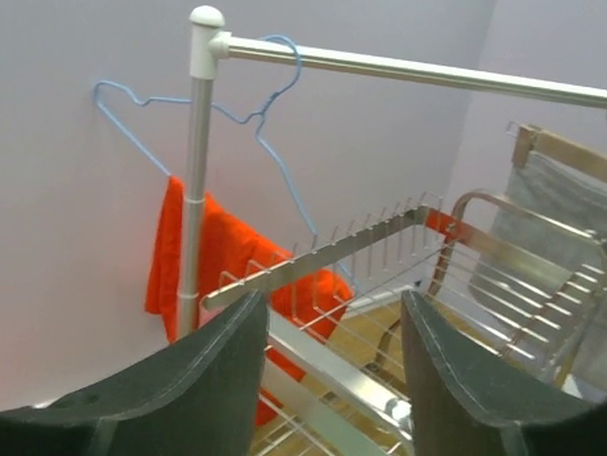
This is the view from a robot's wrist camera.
From where this photo was taken, how far away is the point at (324, 132) (cm)? Answer in JSON.
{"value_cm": 85}
In terms of distance from the camera, does the point at (457, 58) exceed the point at (394, 3)? Answer in JSON.
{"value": true}
Tell me the depth offset from the point at (519, 92) to the point at (447, 177). [cm] Answer in JSON.
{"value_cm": 57}
What's the distance to the point at (466, 377) from the camera position (cm)? Answer in JSON.
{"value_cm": 8}
